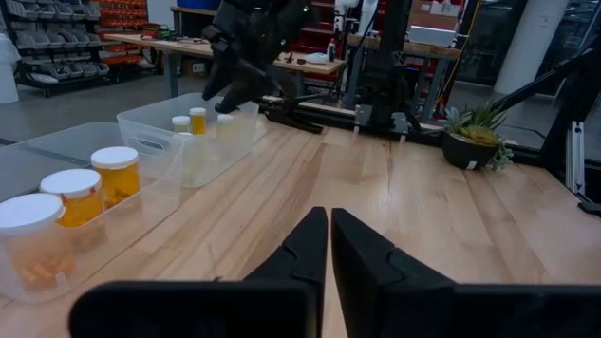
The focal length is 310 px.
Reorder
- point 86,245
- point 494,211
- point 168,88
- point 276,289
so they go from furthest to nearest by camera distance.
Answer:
point 168,88 > point 494,211 > point 86,245 > point 276,289

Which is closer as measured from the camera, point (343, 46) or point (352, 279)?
point (352, 279)

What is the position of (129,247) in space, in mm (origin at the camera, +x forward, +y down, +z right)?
(305, 78, -170)

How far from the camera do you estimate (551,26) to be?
3.64m

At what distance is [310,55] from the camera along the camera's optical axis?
238.4cm

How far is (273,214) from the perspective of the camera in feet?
1.28

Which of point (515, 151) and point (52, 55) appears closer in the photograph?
point (515, 151)

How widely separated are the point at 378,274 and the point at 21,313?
294 millimetres

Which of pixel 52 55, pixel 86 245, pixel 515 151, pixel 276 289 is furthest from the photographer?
pixel 52 55

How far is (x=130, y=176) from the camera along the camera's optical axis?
0.34 metres

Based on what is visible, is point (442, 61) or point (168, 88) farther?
point (168, 88)

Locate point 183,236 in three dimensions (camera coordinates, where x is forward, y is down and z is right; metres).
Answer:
(0.329, 0.073, -0.125)

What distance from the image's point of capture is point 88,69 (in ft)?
11.53

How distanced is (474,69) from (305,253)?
17.393ft

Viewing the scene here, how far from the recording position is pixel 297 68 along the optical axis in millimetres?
2034

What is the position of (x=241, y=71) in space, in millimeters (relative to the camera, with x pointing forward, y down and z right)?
(439, -139, -84)

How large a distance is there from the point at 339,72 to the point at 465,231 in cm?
229.2

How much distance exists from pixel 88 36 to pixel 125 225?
4.23m

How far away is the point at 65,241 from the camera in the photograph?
9.84 inches

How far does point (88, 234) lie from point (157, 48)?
237.8cm

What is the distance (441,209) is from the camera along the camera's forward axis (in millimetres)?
453

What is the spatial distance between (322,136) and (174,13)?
3927 millimetres

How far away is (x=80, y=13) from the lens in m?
3.37
